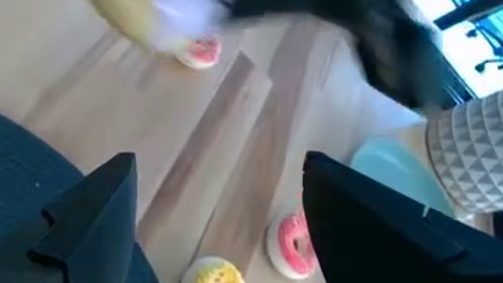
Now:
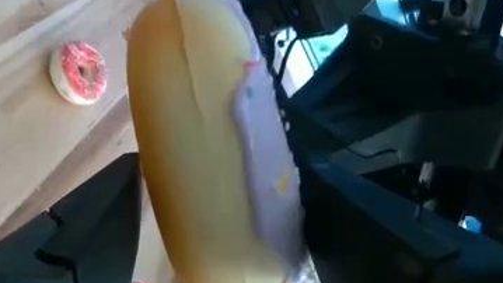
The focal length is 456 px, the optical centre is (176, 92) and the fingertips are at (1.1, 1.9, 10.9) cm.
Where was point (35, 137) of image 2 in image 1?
[172, 103]
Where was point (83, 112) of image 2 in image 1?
[206, 76]
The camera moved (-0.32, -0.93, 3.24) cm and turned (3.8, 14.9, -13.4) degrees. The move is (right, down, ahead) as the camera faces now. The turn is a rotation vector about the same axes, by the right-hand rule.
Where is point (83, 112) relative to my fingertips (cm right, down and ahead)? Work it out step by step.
Same point in image 1: (206, 76)
Lens distortion: small, but the parallax is too slight for a reliable depth
Depth by eye ≈ 34.7 cm
Right of the camera = (x − centre x) × depth ÷ focal length = (83 − 176) × 34.7 ÷ 456 = -7.1 cm
Down from the camera = (y − centre y) × depth ÷ focal length = (112 − 92) × 34.7 ÷ 456 = 1.5 cm
Offset = (right, down, depth) − fingertips = (-7.1, 1.5, 34.7) − (1.1, 1.9, 10.9) = (-8.2, -0.4, 23.8) cm
Between the fingers? no
